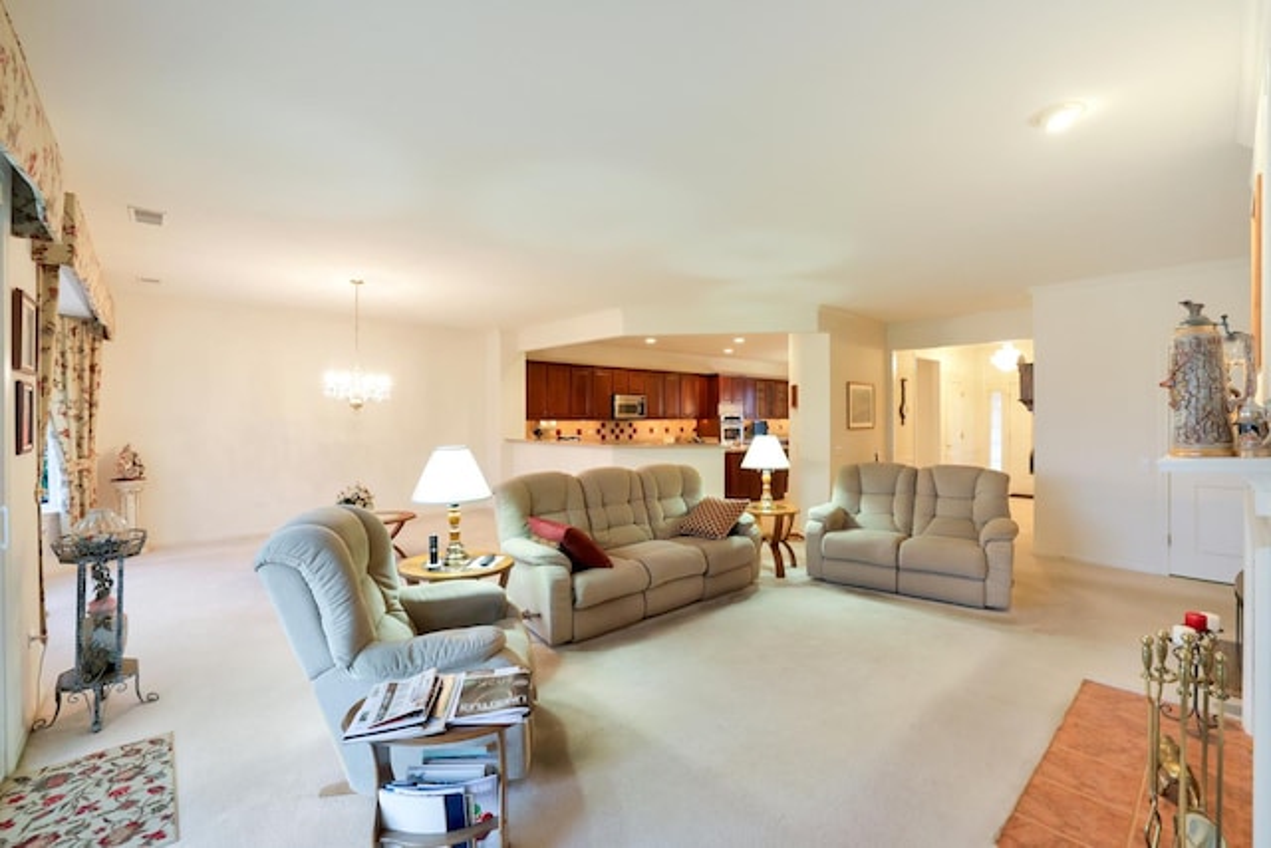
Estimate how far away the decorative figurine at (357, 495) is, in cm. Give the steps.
Edges: (337, 495), (374, 501)
Physical size ≈ 31.6 cm
Size in the image = √((374 - 337)² + (501 - 495)²) = 37 px
Focal length ≈ 600 px
Distance = focal length · physical size / size in the image = 600 · 31.6 / 37 = 512.4 cm
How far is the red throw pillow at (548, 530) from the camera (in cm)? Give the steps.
Edges: (527, 523), (566, 533)
Physical size ≈ 26.2 cm
Size in the image = √((566 - 527)² + (533 - 523)²) = 40 px
Distance = focal length · physical size / size in the image = 600 · 26.2 / 40 = 393.0 cm
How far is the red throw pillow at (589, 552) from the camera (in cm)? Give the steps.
Edges: (567, 527), (600, 568)
Physical size ≈ 32.8 cm
Size in the image = √((600 - 567)² + (568 - 527)²) = 53 px
Distance = focal length · physical size / size in the image = 600 · 32.8 / 53 = 371.3 cm
